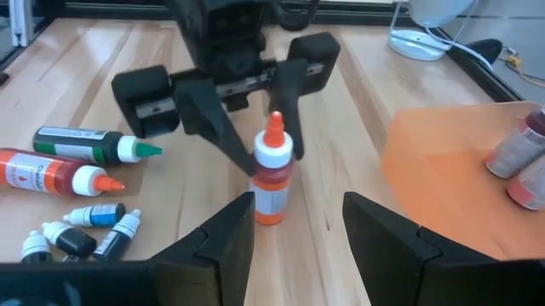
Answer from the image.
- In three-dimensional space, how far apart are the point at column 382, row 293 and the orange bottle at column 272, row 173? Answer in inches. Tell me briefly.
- That's roughly 5.1 inches.
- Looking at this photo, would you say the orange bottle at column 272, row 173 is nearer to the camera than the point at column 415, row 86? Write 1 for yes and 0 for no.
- 1
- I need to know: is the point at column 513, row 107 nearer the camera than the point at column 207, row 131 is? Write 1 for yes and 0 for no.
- 0
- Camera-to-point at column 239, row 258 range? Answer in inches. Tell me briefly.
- The point at column 239, row 258 sits about 3.1 inches away.
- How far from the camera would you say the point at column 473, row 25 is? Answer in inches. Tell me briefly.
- Depth: 109.8 inches.
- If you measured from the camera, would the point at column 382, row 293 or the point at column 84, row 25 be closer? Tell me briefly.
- The point at column 382, row 293.
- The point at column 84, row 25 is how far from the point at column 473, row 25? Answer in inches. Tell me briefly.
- It's about 136.8 inches.
